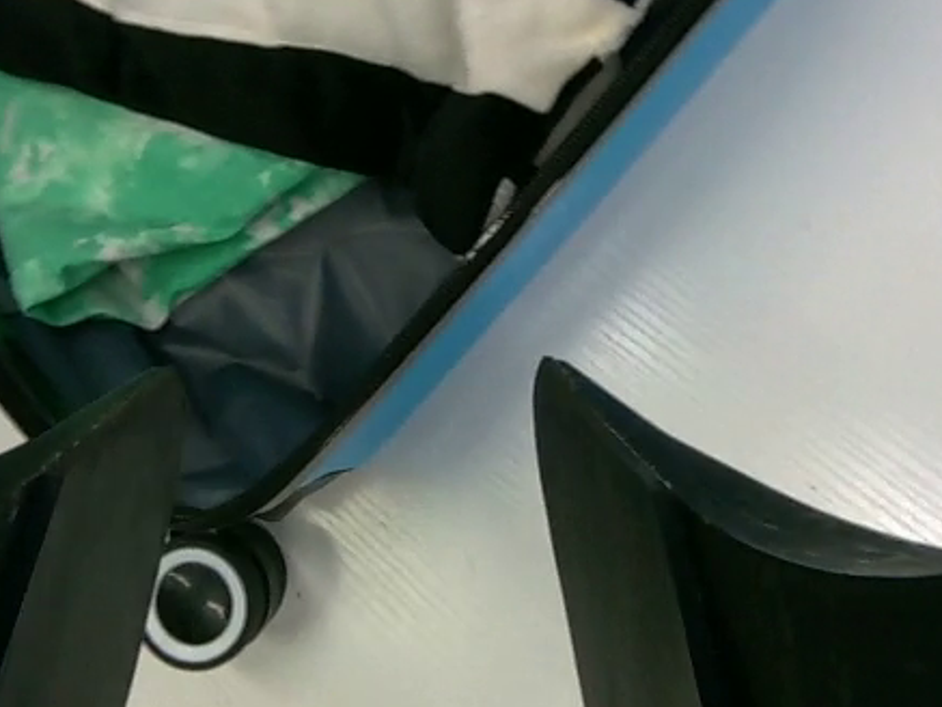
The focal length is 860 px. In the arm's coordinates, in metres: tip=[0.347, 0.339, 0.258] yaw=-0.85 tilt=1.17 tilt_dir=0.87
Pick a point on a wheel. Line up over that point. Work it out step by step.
Wheel: at (214, 595)
Spot straight below the gripper: (557, 456)
Gap right in the picture ≈ -0.138 m
Gap up in the picture ≈ -0.054 m
Picture right, in the arm's axes = (cos(yaw), sin(yaw)) = (cos(-0.85), sin(-0.85)) = (0.660, -0.751)
Picture up, in the arm's axes = (-sin(yaw), cos(yaw)) = (0.751, 0.660)
Move = gap right × picture right + gap up × picture up = -0.138 × (0.660, -0.751) + (-0.054) × (0.751, 0.660) = (-0.132, 0.068) m
Target = tip + move = (0.347, 0.339) + (-0.132, 0.068) = (0.215, 0.407) m
Length of the move = √((-0.132)² + 0.068²) = 0.148 m
Lined up already (within 0.02 m)? 0.148 ≥ 0.02, so no
